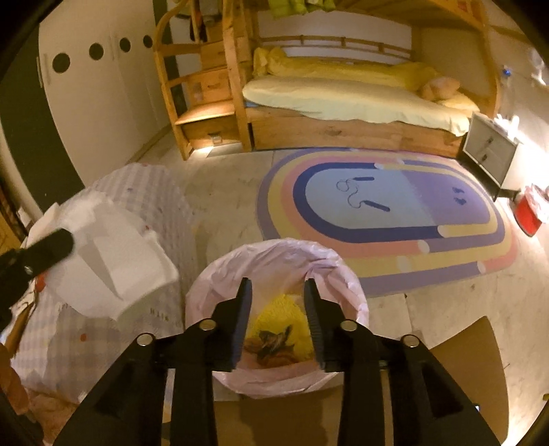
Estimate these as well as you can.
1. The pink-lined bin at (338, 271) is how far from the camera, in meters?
~0.328 m
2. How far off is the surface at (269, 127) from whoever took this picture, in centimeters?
~109.8 cm
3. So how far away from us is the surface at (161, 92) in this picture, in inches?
~63.4 in
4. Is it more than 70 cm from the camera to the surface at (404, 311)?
no
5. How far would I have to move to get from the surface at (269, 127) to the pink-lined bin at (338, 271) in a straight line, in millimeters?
~1026 mm
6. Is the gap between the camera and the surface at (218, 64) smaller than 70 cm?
no
